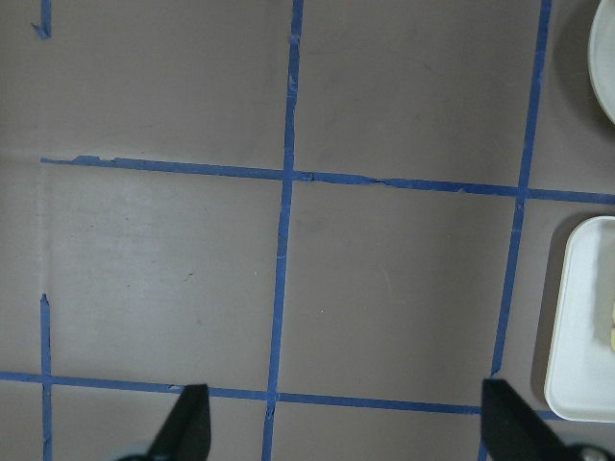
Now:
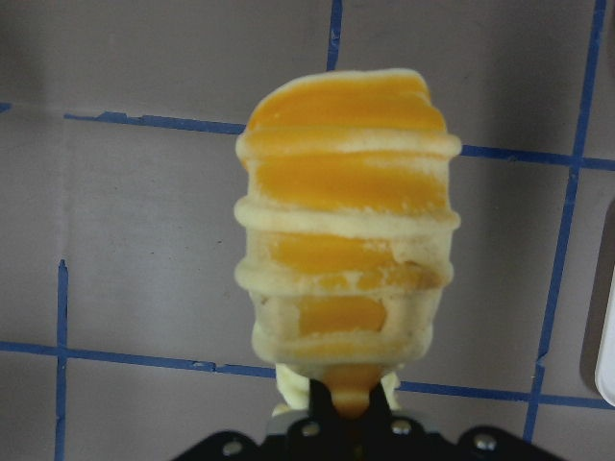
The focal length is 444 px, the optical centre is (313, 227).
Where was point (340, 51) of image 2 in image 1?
[298, 95]
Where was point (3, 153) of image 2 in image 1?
out of view
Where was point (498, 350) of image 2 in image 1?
[454, 368]
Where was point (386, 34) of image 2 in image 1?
[341, 78]
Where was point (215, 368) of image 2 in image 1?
hidden
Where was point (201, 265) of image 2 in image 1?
[174, 296]
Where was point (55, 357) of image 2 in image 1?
[40, 384]
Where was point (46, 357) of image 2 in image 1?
[32, 384]
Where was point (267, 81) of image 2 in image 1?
[231, 124]
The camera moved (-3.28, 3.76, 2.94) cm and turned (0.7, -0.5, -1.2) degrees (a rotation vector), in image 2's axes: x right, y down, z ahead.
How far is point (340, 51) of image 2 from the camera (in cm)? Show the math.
In image 1: (298, 95)
Lens distortion: small
Without the rotation = (298, 95) rotated by (-0.7, 0.5, 1.2) degrees = (305, 101)
Disparity in y = 101 - 51 = 50 px
Pixels from centre = 101 - 227 = -126 px
Depth = (focal length * move down - pixels from centre * move ahead) / disparity = (444 * 3.76 - (-126) * 2.94) / 50 = (1669.44 - (-370.44)) / 50 = 2039.88 / 50 = 40.8 cm
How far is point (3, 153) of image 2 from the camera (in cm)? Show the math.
In image 1: out of view, so can't triangulate
Estimated depth ~ 42.6 cm
